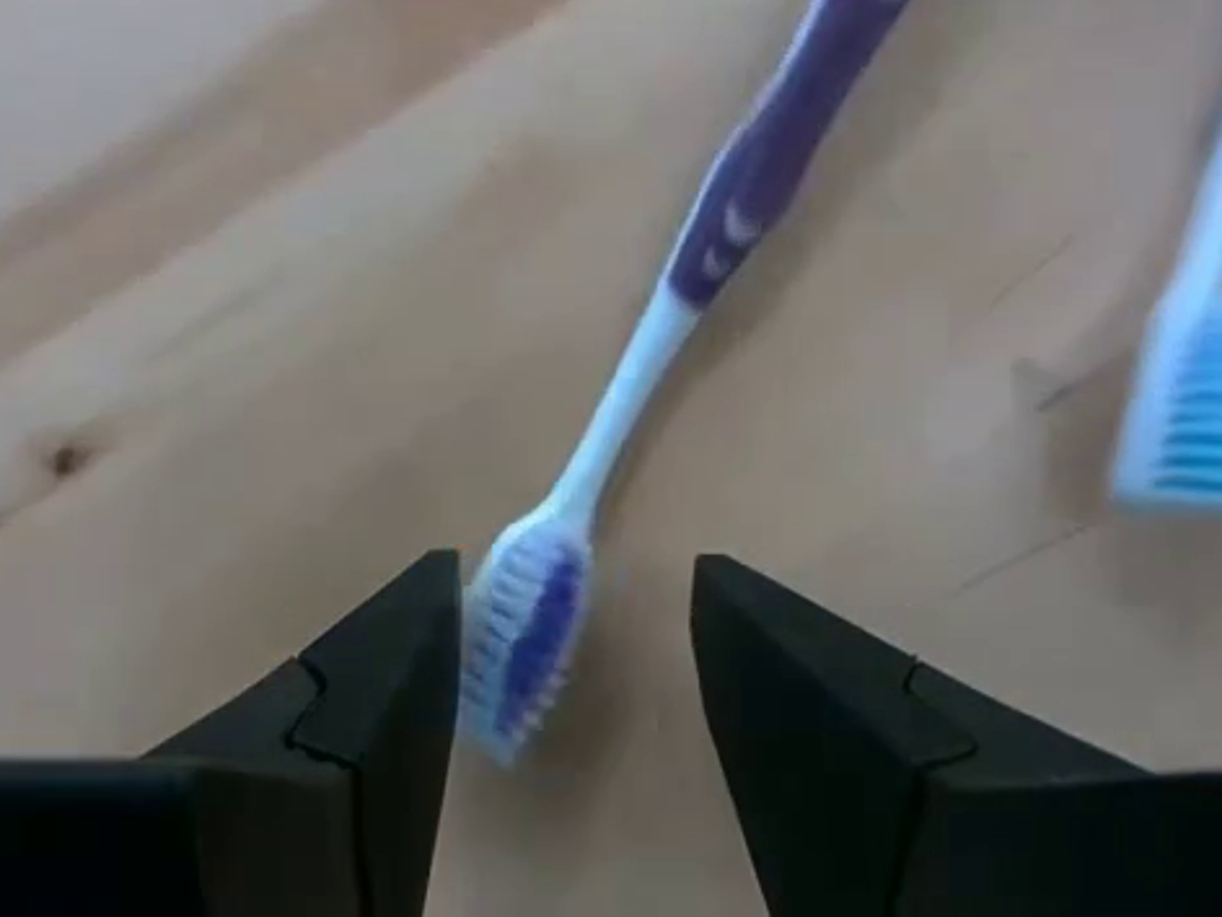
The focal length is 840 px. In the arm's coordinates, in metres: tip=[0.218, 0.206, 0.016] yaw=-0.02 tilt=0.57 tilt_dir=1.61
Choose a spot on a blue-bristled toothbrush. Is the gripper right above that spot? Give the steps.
Blue-bristled toothbrush: at (1205, 397)
Going straight down, the gripper lands at: (572, 605)
Offset right in the image ≈ 0.083 m
Offset up in the image ≈ 0.026 m
Image right, in the arm's axes = (cos(yaw), sin(yaw)) = (cos(-0.02), sin(-0.02)) = (1.000, -0.020)
Image up, in the arm's axes = (-sin(yaw), cos(yaw)) = (0.020, 1.000)
Move = offset right · image right + offset up · image up = 0.083 · (1.000, -0.020) + 0.026 · (0.020, 1.000) = (0.084, 0.024) m
Target = tip + move = (0.218, 0.206) + (0.084, 0.024) = (0.302, 0.230) m
Length of the move = √(0.084² + 0.024²) = 0.087 m
Lined up (within 0.02 m)? 0.087 ≥ 0.02, so no
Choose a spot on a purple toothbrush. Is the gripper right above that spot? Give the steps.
Purple toothbrush: at (752, 195)
Going straight down, the gripper lands at: (572, 605)
Offset right in the image ≈ 0.028 m
Offset up in the image ≈ 0.060 m
Image right, in the arm's axes = (cos(yaw), sin(yaw)) = (cos(-0.02), sin(-0.02)) = (1.000, -0.020)
Image up, in the arm's axes = (-sin(yaw), cos(yaw)) = (0.020, 1.000)
Move = offset right · image right + offset up · image up = 0.028 · (1.000, -0.020) + 0.060 · (0.020, 1.000) = (0.029, 0.059) m
Target = tip + move = (0.218, 0.206) + (0.029, 0.059) = (0.247, 0.265) m
Length of the move = √(0.029² + 0.059²) = 0.066 m
Lined up (within 0.02 m)? 0.066 ≥ 0.02, so no
